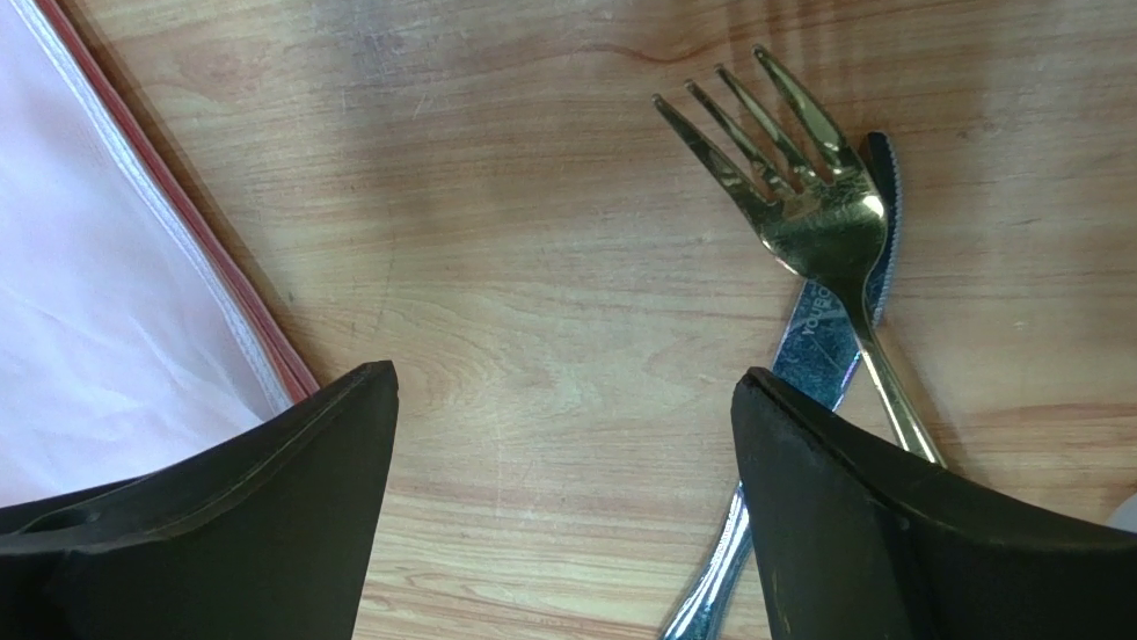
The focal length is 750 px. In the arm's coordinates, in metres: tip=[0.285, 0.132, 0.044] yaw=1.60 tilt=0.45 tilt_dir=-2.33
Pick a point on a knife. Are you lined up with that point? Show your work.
Knife: pixel (817, 360)
Spot straight below the gripper: (605, 300)
Offset right in the picture ~ 0.049 m
Offset up in the picture ~ -0.004 m
Picture right, in the arm's axes = (cos(yaw), sin(yaw)) = (cos(1.60), sin(1.60)) = (-0.029, 1.000)
Picture up, in the arm's axes = (-sin(yaw), cos(yaw)) = (-1.000, -0.029)
Move = offset right * picture right + offset up * picture up = 0.049 * (-0.029, 1.000) + (-0.004) * (-1.000, -0.029) = (0.003, 0.049) m
New position = tip + move = (0.285, 0.132) + (0.003, 0.049) = (0.288, 0.181) m
Distance to move = sqrt(0.003**2 + 0.049**2) = 0.049 m
Lined up (within 0.02 m)? 0.049 >= 0.02, so no
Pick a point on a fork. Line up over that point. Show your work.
Fork: pixel (811, 206)
Spot straight below the gripper: (605, 300)
Offset right in the picture ~ 0.042 m
Offset up in the picture ~ 0.032 m
Picture right, in the arm's axes = (cos(yaw), sin(yaw)) = (cos(1.60), sin(1.60)) = (-0.029, 1.000)
Picture up, in the arm's axes = (-sin(yaw), cos(yaw)) = (-1.000, -0.029)
Move = offset right * picture right + offset up * picture up = 0.042 * (-0.029, 1.000) + 0.032 * (-1.000, -0.029) = (-0.033, 0.041) m
New position = tip + move = (0.285, 0.132) + (-0.033, 0.041) = (0.252, 0.173) m
Distance to move = sqrt((-0.033)**2 + 0.041**2) = 0.053 m
Lined up before moving (within 0.02 m)? 0.053 >= 0.02, so no
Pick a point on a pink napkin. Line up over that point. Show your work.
Pink napkin: pixel (59, 348)
Spot straight below the gripper: (605, 300)
Offset right in the picture ~ -0.204 m
Offset up in the picture ~ -0.061 m
Picture right, in the arm's axes = (cos(yaw), sin(yaw)) = (cos(1.60), sin(1.60)) = (-0.029, 1.000)
Picture up, in the arm's axes = (-sin(yaw), cos(yaw)) = (-1.000, -0.029)
Move = offset right * picture right + offset up * picture up = -0.204 * (-0.029, 1.000) + (-0.061) * (-1.000, -0.029) = (0.067, -0.202) m
New position = tip + move = (0.285, 0.132) + (0.067, -0.202) = (0.352, -0.070) m
Distance to move = sqrt(0.067**2 + (-0.202)**2) = 0.213 m
Lined up before moving (within 0.02 m)? 0.213 >= 0.02, so no
